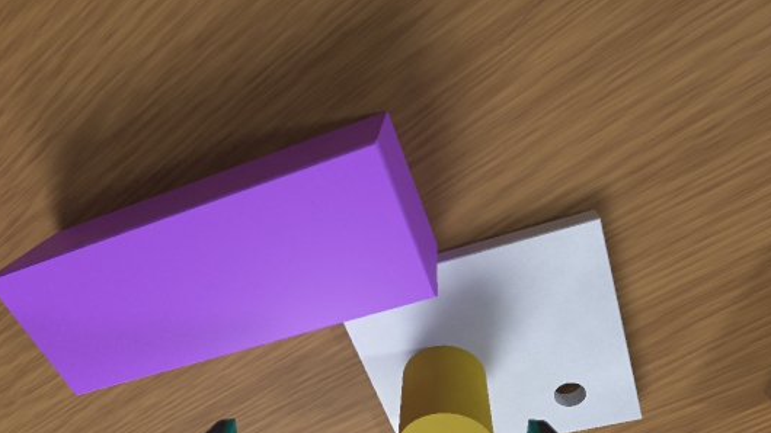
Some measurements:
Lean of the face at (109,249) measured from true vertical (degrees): 90
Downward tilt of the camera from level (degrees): 66
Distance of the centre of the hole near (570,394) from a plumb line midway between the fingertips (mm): 105
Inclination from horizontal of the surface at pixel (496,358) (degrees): 0
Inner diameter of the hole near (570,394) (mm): 14
